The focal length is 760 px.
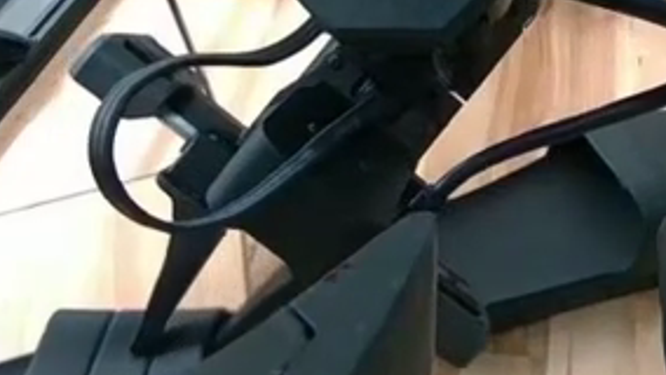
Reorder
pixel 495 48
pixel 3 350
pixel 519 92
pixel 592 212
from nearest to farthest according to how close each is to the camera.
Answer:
pixel 495 48 < pixel 592 212 < pixel 3 350 < pixel 519 92

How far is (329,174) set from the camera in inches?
10.96

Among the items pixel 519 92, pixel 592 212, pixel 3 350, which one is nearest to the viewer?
pixel 592 212

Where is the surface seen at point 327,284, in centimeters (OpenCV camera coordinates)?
(0.0, 1.0, 8.5)

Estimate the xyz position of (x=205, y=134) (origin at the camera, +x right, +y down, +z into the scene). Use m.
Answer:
(-0.049, -0.022, 0.323)

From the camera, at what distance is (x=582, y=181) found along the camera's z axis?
417 mm

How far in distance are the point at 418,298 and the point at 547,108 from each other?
1.452 ft

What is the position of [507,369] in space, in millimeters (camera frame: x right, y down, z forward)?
(90, 93, 387)

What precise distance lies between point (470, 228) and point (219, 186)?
17.0 centimetres

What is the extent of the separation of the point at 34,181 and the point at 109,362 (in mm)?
269

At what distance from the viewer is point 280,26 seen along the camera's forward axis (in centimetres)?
62.9

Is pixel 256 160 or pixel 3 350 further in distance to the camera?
pixel 3 350

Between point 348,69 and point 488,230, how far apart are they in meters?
0.17

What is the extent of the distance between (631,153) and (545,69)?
172mm

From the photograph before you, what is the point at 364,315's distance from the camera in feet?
0.25

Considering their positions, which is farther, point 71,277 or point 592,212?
point 71,277

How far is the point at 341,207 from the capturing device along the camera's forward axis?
282 millimetres

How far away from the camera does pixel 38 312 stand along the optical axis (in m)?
0.47

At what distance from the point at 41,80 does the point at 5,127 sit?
5.3 cm

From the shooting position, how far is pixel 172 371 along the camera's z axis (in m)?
0.32

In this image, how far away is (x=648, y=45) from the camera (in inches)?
20.71

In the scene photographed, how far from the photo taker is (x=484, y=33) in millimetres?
274
